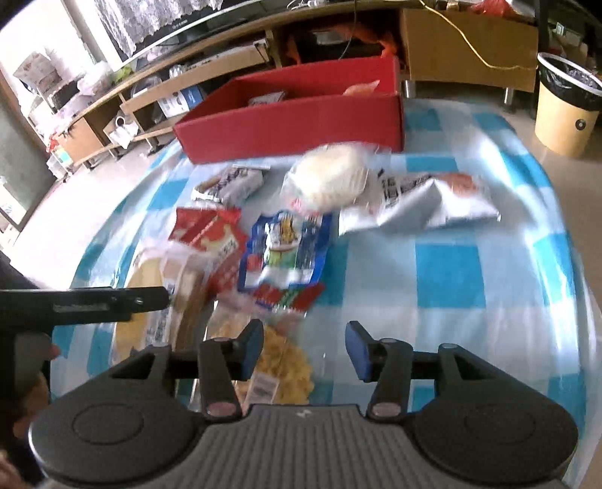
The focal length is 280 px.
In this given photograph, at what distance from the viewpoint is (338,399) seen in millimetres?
174

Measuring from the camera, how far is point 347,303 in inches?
8.04

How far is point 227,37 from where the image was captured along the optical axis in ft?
2.079

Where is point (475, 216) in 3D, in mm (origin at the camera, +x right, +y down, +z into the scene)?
(131, -34, 184)

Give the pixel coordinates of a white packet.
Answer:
[267, 100]

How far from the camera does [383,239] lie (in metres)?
0.224

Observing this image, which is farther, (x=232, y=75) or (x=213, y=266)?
(x=232, y=75)

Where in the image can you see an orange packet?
[361, 88]

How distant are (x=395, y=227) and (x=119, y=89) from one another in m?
1.192

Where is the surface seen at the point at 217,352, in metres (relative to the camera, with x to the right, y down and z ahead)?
(-0.027, 0.029, 0.083)

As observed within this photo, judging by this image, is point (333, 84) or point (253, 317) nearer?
point (253, 317)

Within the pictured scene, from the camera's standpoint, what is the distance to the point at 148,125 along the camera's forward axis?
1.007m

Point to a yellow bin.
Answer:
(564, 109)

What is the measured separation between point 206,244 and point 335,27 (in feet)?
2.720

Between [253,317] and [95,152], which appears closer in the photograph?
[253,317]

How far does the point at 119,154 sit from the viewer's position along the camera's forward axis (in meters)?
1.266

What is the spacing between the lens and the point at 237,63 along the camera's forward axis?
2.249ft

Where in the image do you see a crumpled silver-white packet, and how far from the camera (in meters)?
(421, 203), 0.203 meters

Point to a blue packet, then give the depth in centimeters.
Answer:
(285, 252), 21.0 centimeters

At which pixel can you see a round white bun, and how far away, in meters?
(331, 176), 0.214 meters

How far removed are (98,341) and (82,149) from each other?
1601mm

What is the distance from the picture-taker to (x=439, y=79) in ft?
2.060

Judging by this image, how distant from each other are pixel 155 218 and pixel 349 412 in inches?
13.35
